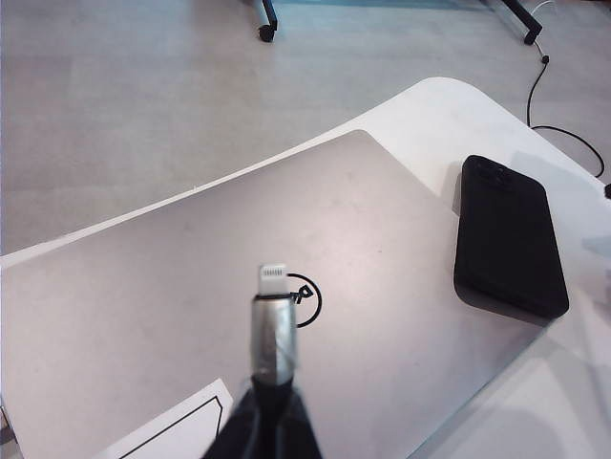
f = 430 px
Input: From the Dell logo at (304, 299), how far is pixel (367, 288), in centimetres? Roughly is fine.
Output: 5 cm or so.
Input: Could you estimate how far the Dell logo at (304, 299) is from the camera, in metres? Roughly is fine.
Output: About 0.29 m.
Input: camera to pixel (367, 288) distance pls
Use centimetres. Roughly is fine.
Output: Close to 30 cm.
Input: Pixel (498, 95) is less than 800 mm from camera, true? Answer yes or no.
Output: No.
